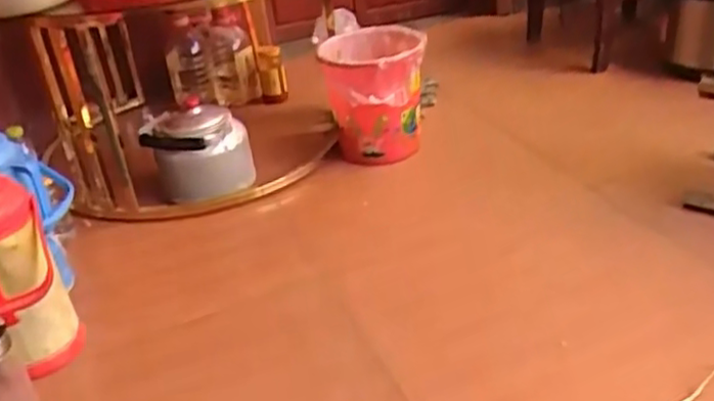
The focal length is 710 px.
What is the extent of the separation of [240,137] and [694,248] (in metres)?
0.904

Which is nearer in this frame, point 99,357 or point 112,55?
point 99,357

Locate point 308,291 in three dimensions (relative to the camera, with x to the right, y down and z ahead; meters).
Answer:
(-0.087, 0.162, 1.273)

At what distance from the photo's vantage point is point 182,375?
1094mm

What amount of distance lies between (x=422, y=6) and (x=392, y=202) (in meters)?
1.262

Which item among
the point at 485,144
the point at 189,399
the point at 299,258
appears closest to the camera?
the point at 189,399

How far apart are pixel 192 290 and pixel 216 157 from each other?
321 mm

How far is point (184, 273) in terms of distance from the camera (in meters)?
1.359

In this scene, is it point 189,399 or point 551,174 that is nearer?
point 189,399

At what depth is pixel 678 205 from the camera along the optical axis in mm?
1301

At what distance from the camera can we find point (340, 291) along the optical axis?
4.098 feet

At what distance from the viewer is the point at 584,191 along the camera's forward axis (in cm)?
131.8

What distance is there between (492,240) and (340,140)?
1.671 feet

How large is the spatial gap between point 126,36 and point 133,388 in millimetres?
1131

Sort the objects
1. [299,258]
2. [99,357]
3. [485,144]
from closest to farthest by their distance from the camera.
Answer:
[99,357], [299,258], [485,144]

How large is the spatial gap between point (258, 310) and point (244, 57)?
0.988 metres

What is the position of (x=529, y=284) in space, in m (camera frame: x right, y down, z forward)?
(0.286, 0.140, 1.178)

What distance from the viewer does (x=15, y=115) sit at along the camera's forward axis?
1663 millimetres

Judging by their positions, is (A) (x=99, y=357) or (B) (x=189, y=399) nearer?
(B) (x=189, y=399)

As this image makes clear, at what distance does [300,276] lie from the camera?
51.15 inches

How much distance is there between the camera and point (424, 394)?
1042 millimetres

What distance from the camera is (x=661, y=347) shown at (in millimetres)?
1015

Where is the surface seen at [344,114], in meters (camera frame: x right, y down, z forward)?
(-0.028, -0.190, 1.563)
